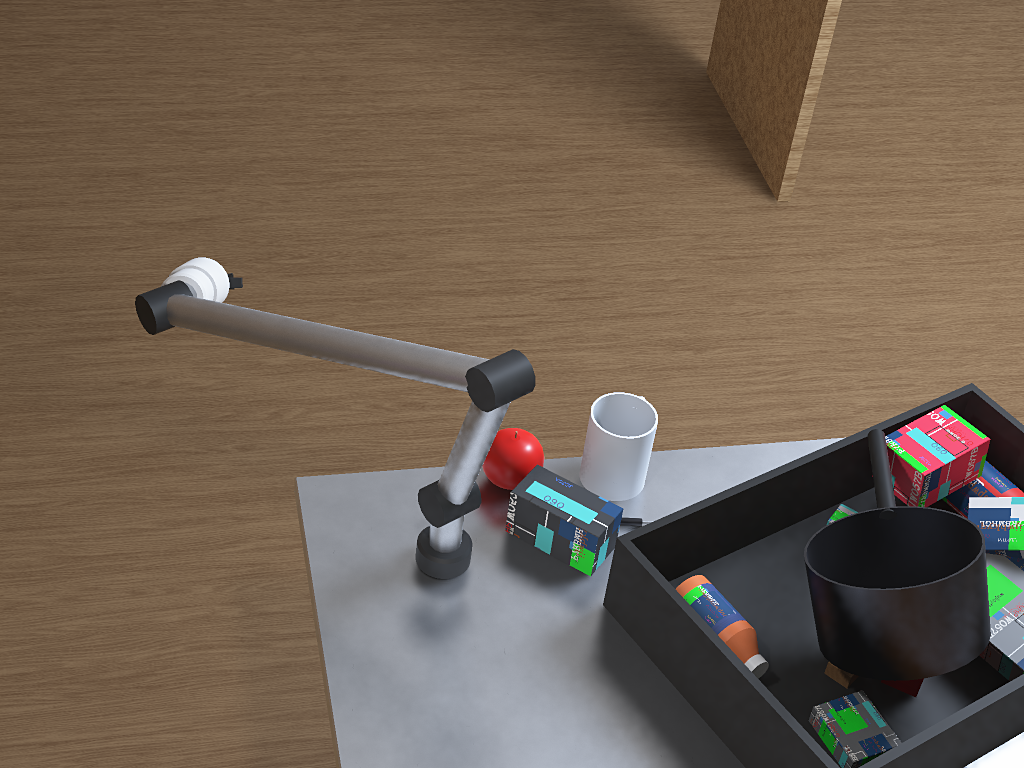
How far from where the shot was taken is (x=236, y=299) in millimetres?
3407

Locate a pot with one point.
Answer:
[898, 559]

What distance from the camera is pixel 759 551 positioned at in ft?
6.933

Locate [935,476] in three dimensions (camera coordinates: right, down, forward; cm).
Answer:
(53.0, 11.6, 207.3)

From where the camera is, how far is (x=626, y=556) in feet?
6.359

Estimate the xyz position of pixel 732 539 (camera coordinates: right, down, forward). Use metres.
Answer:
(0.278, 0.196, 2.085)

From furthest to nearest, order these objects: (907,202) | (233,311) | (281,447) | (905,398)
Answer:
(907,202) > (905,398) > (281,447) > (233,311)

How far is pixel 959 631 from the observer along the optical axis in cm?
180.4

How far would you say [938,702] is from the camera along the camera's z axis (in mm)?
1956

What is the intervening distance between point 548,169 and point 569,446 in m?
0.944

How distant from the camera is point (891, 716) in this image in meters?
1.933

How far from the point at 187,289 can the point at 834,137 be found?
246.0cm

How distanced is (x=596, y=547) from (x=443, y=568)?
0.617ft

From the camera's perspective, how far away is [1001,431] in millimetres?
2194

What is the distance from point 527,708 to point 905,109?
9.137 feet

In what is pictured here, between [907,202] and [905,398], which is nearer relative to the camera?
[905,398]

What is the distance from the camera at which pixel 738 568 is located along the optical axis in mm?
2087

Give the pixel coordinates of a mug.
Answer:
[616, 455]

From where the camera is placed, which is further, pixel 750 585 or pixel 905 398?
pixel 905 398
